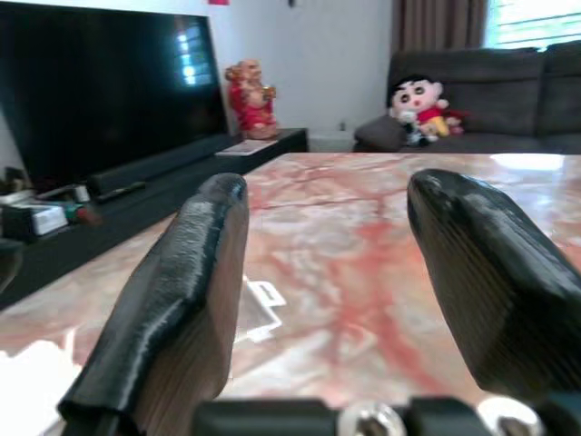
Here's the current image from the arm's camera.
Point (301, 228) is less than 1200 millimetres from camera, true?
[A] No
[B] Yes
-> B
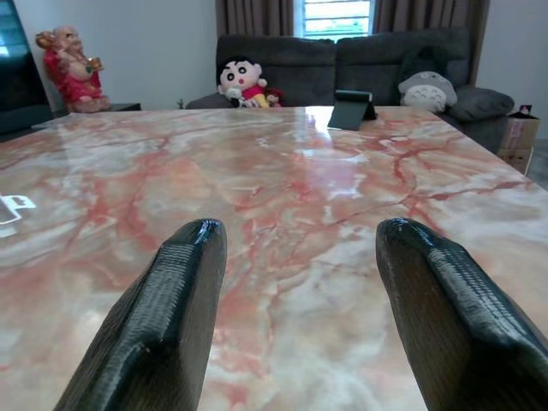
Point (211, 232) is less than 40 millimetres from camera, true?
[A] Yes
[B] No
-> B
